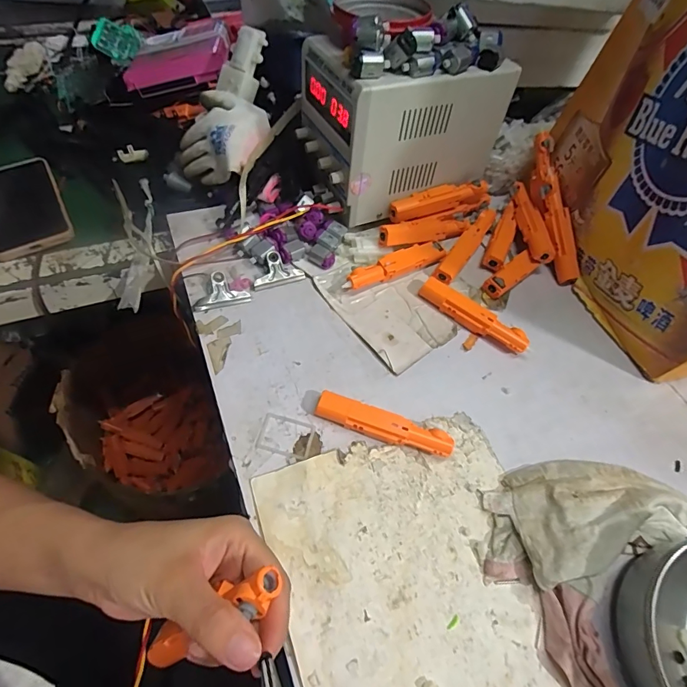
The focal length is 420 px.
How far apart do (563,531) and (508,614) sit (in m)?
0.07

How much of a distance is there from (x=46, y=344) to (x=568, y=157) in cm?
92.1

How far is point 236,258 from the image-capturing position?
444 millimetres

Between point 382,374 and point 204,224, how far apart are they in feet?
0.85

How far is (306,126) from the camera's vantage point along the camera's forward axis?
1.552 feet

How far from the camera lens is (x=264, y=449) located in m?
0.35

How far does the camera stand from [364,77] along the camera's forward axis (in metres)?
0.36

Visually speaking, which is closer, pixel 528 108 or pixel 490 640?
pixel 490 640

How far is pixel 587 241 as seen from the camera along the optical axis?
453 millimetres

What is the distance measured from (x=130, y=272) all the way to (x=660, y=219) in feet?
1.69

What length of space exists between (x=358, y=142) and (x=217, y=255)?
182 mm

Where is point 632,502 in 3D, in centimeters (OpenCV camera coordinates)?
(23.4, 12.9, 33.8)

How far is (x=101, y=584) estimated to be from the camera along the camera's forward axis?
0.22 metres

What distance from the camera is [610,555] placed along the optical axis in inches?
12.43

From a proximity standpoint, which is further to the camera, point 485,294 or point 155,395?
point 155,395

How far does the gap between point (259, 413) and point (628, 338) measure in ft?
1.25

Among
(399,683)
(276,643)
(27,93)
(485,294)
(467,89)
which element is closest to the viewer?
(276,643)

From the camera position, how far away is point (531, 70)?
57.9cm

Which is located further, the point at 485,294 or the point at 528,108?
the point at 528,108

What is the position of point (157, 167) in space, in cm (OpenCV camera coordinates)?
(-24.0, -22.8, 53.9)

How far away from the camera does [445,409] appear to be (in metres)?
0.39

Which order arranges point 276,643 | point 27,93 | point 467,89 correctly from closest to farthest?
point 276,643, point 467,89, point 27,93

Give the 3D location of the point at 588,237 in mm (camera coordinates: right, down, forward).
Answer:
(265, -114, 450)
